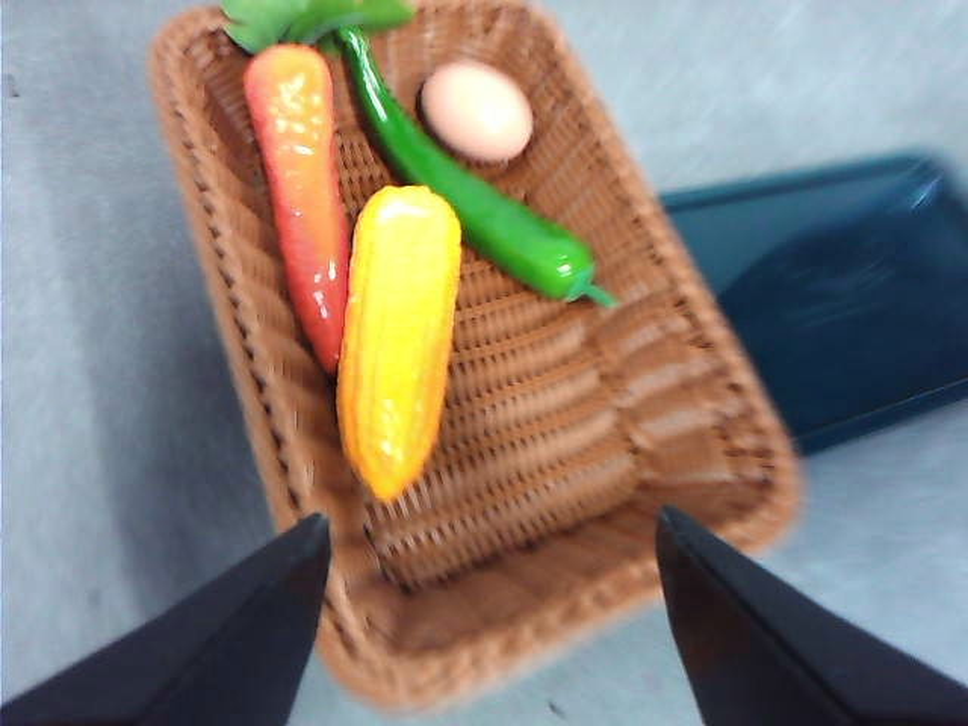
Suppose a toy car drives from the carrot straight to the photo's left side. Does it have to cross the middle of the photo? no
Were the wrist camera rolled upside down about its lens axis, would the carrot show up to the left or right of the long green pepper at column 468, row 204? right
